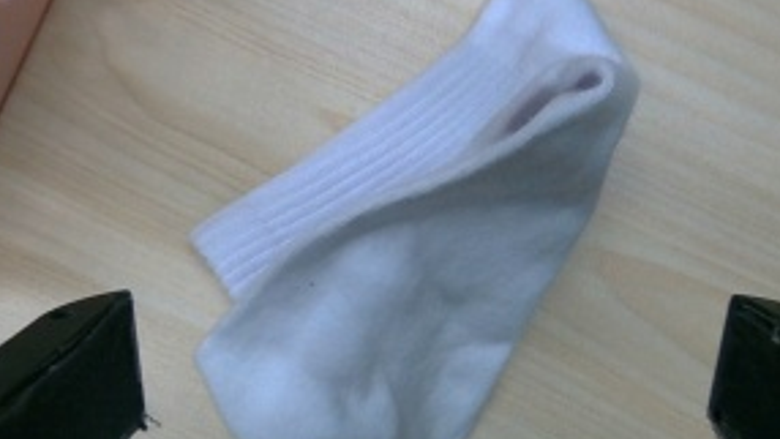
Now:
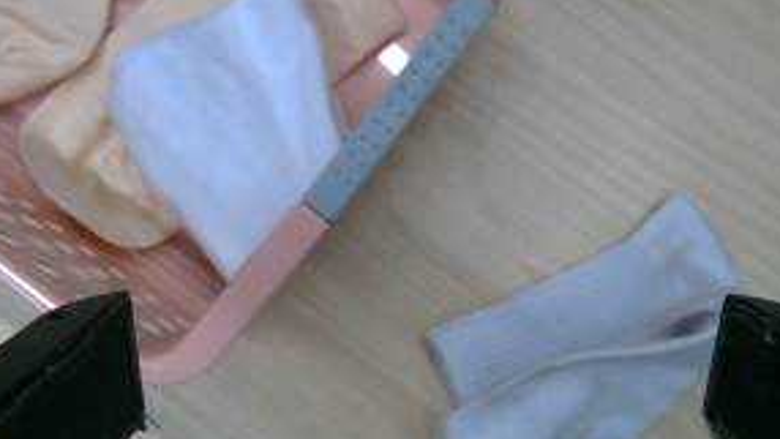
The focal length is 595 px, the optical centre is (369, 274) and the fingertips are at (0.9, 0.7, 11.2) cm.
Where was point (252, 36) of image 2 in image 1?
out of view
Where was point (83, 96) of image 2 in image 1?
out of view
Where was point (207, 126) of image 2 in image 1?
out of view
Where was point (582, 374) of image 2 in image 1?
[387, 243]
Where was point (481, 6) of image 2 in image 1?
out of view
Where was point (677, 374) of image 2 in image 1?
[546, 217]
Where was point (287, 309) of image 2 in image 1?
out of view
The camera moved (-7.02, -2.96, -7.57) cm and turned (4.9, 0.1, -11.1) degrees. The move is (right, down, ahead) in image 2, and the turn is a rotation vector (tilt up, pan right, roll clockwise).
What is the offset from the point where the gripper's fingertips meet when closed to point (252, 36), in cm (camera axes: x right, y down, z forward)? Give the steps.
In image 1: out of view, so can't triangulate
Estimated depth ≈ 22.5 cm
Right of the camera = (x - centre x) × depth / focal length = (252 - 369) × 22.5 / 595 = -4.4 cm
Down from the camera = (y - centre y) × depth / focal length = (36 - 274) × 22.5 / 595 = -9.0 cm
From the fingertips = (right, down, depth) - fingertips = (-4.4, -9.0, 22.5) - (0.9, 0.7, 11.2) = (-5.3, -9.7, 11.3) cm
Between the fingers? no
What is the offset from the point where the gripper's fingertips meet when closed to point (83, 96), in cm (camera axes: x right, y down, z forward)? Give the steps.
In image 1: out of view, so can't triangulate
Estimated depth ≈ 23.7 cm
Right of the camera = (x - centre x) × depth / focal length = (83 - 369) × 23.7 / 595 = -11.4 cm
Down from the camera = (y - centre y) × depth / focal length = (96 - 274) × 23.7 / 595 = -7.1 cm
From the fingertips = (right, down, depth) - fingertips = (-11.4, -7.1, 23.7) - (0.9, 0.7, 11.2) = (-12.3, -7.8, 12.5) cm
Between the fingers? no
